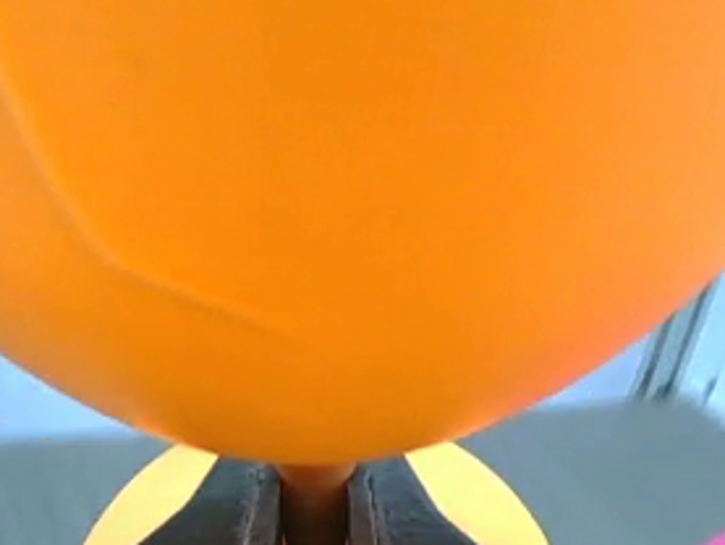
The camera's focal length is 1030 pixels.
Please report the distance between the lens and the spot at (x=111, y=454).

0.648 m

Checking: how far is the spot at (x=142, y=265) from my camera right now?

0.063 m

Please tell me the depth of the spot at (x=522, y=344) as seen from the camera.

0.073 m

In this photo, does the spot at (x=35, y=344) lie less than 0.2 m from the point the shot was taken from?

Yep

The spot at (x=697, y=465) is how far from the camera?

0.797 m

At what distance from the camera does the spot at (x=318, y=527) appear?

0.116 m

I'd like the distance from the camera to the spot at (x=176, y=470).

0.160 m

